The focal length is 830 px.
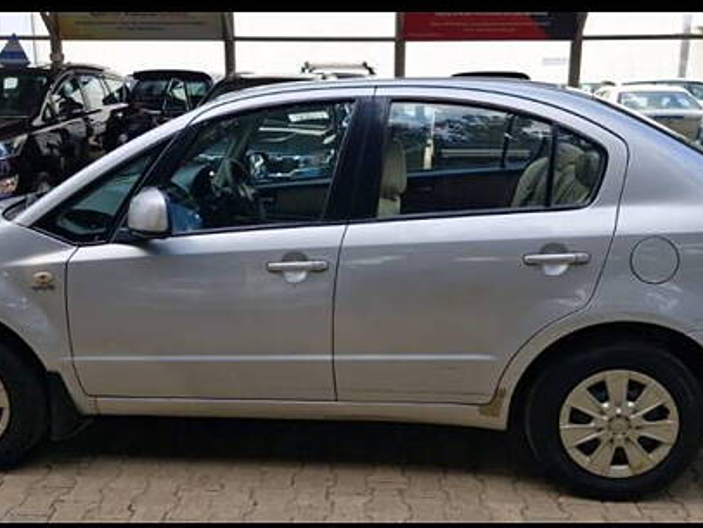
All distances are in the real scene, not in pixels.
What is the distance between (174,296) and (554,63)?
11.5 metres

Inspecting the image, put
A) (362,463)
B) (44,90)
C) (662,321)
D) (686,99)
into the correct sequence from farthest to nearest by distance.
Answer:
(686,99) > (44,90) > (362,463) > (662,321)

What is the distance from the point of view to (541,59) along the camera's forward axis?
44.7 ft

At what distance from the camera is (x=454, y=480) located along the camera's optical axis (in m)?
3.52

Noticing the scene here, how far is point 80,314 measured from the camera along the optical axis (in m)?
3.36

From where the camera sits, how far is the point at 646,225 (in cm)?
308

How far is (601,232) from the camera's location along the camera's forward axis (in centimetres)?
308

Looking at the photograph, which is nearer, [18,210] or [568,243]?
[568,243]

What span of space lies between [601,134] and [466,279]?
786mm

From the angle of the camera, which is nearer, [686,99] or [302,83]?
[302,83]

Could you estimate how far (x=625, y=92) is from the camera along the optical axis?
1434 centimetres

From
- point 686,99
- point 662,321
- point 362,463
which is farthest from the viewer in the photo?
point 686,99

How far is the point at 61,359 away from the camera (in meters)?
3.41

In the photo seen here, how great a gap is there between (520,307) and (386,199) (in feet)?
2.22

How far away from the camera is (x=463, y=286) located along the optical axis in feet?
10.3

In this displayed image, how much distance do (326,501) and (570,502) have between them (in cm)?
97

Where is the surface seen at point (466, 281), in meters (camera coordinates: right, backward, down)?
(0.44, -3.14, 0.07)

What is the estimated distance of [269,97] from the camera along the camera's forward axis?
3.48 metres

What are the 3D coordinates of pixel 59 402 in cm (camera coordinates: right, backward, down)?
(-124, -350, 59)

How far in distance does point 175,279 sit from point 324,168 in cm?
82

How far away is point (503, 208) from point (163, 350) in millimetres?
1477

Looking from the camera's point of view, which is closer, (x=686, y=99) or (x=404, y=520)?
(x=404, y=520)

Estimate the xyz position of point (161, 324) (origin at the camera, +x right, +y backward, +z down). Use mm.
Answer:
(-763, -3327, 244)
